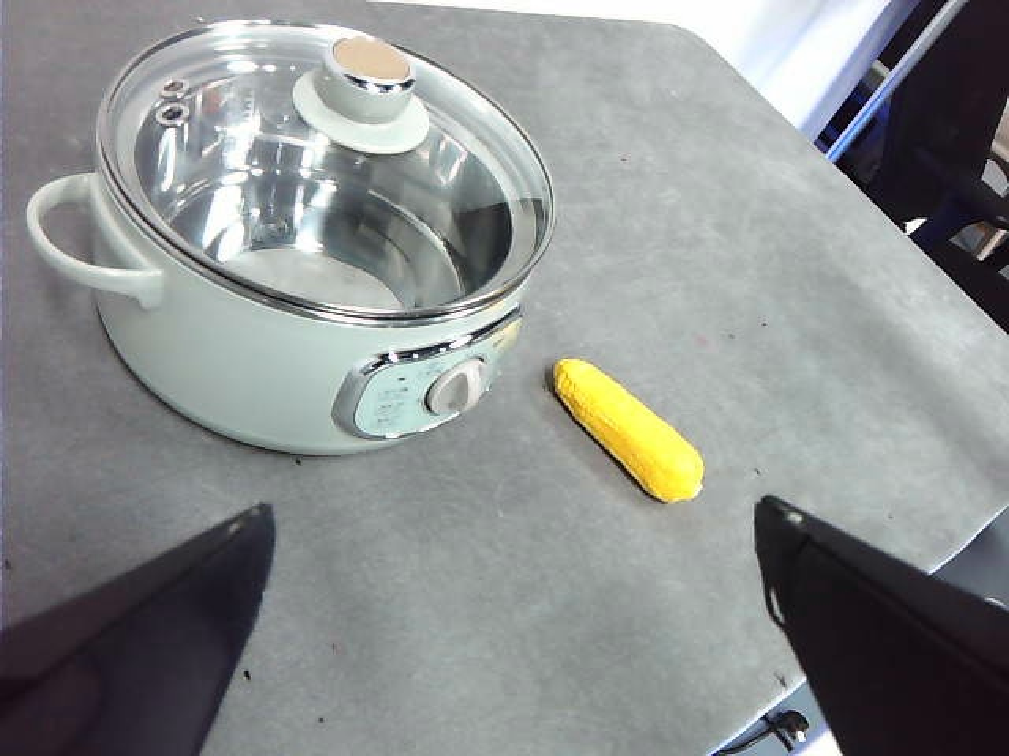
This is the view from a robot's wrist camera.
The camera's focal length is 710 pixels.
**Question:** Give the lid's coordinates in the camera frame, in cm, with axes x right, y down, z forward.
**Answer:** [-16.5, -11.9, 48.0]

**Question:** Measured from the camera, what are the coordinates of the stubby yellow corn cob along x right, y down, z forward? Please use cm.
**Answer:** [9.0, 4.5, 49.1]

